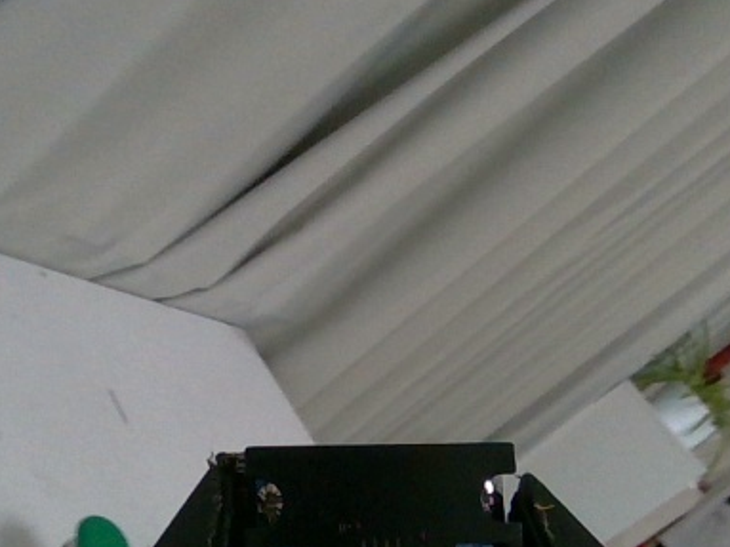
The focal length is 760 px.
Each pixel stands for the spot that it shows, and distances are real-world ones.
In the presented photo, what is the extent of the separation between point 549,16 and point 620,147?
39.0 centimetres

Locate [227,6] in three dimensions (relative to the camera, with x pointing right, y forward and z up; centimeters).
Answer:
(-10.5, 57.7, 20.2)

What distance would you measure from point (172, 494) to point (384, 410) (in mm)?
824

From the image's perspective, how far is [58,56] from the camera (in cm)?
50.5

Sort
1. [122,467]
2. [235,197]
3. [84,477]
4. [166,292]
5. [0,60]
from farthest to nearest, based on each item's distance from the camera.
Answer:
1. [166,292]
2. [235,197]
3. [122,467]
4. [84,477]
5. [0,60]

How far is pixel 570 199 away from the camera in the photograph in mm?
1190

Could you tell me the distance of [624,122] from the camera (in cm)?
101.8

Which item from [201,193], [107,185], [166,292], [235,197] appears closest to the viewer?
[107,185]

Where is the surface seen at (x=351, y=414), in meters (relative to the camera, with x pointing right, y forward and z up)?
(-0.026, 1.358, -0.254)

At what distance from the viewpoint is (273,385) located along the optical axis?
1.053m

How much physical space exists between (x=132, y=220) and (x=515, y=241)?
66.6cm

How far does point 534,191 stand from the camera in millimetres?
1052

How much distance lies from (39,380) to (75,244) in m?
0.161

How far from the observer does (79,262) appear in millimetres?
723

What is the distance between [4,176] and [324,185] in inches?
15.13

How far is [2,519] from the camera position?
454mm

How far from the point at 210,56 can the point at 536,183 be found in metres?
0.568

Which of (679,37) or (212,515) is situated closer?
(212,515)

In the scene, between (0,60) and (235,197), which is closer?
(0,60)

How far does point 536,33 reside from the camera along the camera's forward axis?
32.60 inches

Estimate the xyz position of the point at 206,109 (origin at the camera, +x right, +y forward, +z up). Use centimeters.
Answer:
(-13.6, 64.9, 14.0)

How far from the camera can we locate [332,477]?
89 mm

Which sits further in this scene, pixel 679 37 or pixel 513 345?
pixel 513 345
